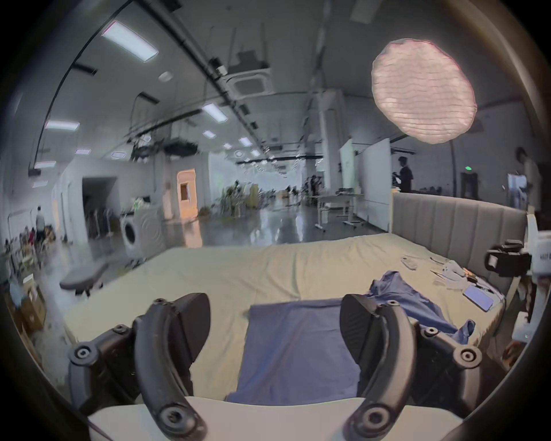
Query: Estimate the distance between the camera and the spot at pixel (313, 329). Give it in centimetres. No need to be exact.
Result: 42
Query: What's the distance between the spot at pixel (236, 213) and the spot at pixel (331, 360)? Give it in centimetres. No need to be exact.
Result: 609
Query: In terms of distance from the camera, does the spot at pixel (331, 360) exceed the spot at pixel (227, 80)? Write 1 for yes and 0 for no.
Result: 0
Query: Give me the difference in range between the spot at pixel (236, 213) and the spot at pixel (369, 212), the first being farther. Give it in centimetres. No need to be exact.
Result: 261
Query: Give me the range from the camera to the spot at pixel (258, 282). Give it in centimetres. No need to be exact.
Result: 72
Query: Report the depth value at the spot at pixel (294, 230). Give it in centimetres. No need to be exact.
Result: 370
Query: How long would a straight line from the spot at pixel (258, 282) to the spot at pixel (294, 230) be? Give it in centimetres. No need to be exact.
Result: 303
